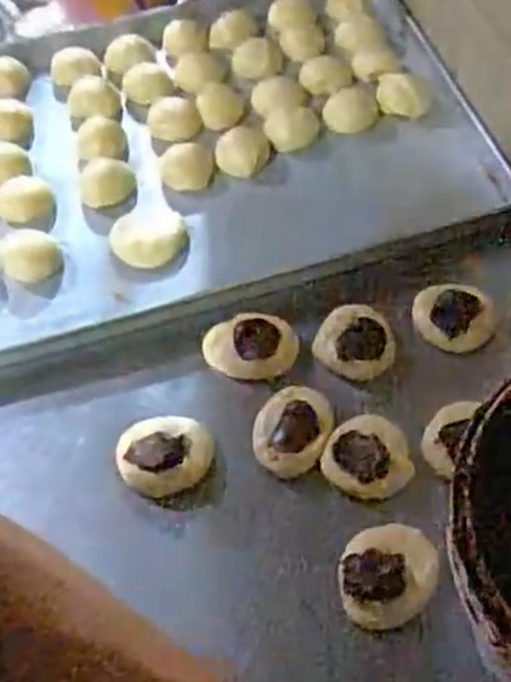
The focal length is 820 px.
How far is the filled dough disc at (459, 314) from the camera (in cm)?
71.0
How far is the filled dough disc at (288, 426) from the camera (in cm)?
65.2
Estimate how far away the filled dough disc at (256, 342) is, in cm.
70.1
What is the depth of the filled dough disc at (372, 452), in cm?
63.1
